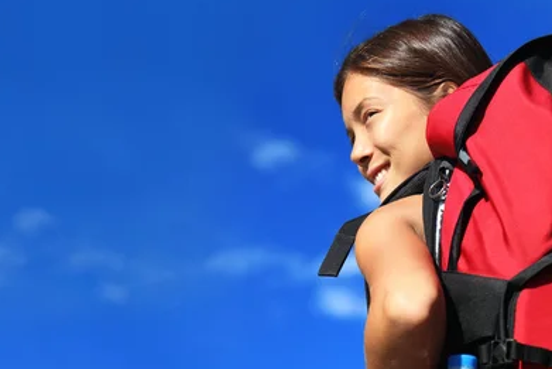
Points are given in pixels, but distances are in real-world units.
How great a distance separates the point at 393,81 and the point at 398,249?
1.04 meters

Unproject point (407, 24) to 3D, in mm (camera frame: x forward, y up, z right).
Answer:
(3452, 589, 486)

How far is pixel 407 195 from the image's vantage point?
278cm

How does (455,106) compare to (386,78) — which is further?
(386,78)

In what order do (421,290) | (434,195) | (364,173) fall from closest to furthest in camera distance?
(421,290), (434,195), (364,173)

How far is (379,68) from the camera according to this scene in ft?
10.6

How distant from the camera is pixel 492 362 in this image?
208cm

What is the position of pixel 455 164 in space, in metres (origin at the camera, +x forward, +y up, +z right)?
(2.46, 0.05, 0.48)

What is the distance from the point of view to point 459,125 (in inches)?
93.8

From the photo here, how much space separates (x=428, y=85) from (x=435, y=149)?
681mm

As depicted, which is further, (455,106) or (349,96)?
(349,96)

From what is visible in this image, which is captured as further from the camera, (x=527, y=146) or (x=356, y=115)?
(x=356, y=115)

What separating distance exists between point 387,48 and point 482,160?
1099 mm

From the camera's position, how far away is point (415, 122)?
3.06 metres

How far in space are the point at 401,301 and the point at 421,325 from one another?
0.24 feet

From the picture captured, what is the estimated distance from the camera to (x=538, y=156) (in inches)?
85.7

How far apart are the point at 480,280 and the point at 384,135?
3.16 feet

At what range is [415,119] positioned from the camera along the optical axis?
3.07 meters

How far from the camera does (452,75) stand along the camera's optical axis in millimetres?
3239

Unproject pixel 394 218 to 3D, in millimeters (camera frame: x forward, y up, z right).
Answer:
(2447, -89, 312)

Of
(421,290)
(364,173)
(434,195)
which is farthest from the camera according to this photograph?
(364,173)

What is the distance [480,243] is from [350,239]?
637 mm

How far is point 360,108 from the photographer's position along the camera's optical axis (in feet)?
10.4
